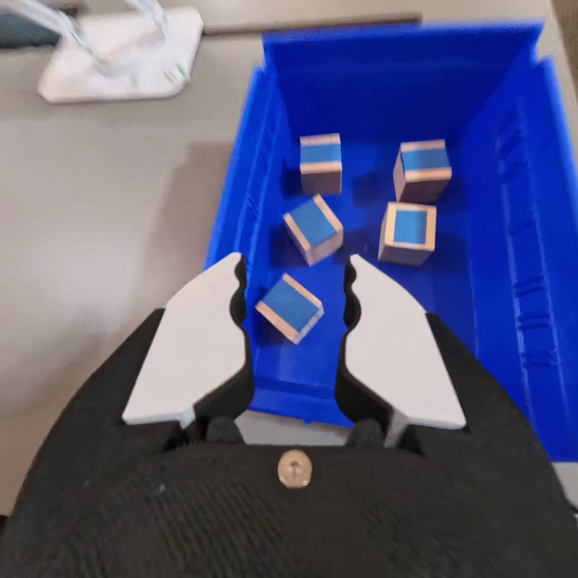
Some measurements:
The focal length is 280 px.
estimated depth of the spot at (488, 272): 226 mm
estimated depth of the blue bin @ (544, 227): 174 mm
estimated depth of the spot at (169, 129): 356 mm
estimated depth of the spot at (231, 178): 194 mm
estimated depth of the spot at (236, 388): 73 mm
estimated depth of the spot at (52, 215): 344 mm
